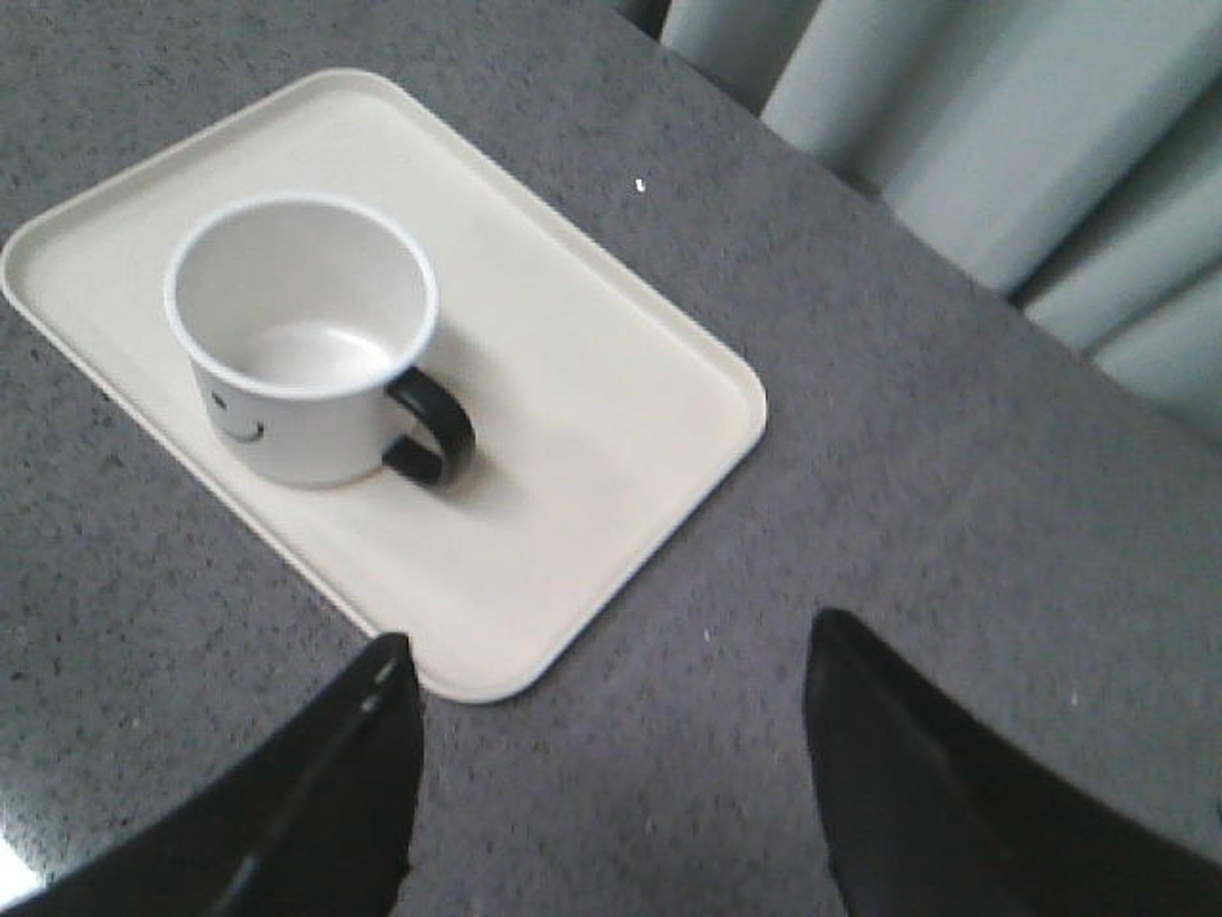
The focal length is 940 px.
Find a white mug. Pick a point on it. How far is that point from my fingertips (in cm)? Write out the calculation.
Where the fingertips would meet: at (629, 694), depth ~ 11.7 cm
White mug: at (298, 295), depth ~ 41.2 cm
Forward = object depth - fingertip depth = 41.2 - 11.7 = 29.5 cm
Right of the fingertips ~ -13.7 cm
Down from the fingertips ~ -9.4 cm
Total distance = sqrt(forward**2 + right**2 + down**2) = sqrt(29.5**2 + (-13.7)**2 + (-9.4)**2) = 33.9 cm
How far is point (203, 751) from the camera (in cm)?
34.3
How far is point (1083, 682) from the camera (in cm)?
43.4
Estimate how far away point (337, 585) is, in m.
0.379
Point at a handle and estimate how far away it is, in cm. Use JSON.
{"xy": [430, 467], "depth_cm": 39.1}
